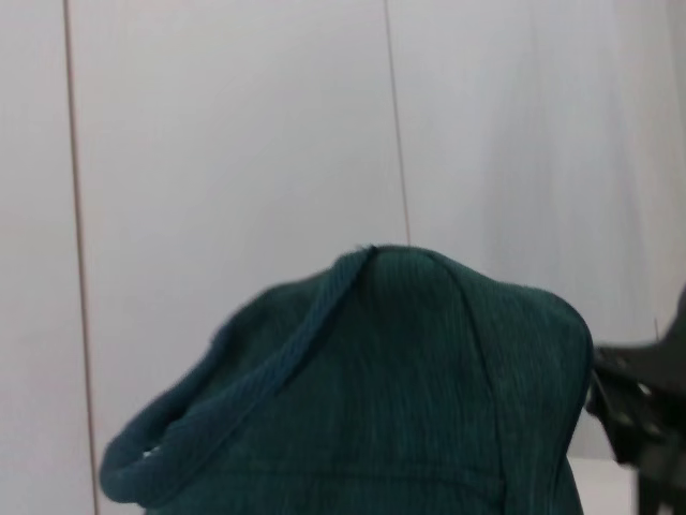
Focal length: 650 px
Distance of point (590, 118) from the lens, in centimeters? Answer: 109.6 centimeters.
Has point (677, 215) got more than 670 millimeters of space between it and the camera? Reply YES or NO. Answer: YES.
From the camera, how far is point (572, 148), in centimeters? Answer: 103.8 centimeters.
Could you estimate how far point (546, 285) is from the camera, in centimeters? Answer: 92.8 centimeters.
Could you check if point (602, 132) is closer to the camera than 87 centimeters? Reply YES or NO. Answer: NO.
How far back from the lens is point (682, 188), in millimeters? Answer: 1420 millimeters.
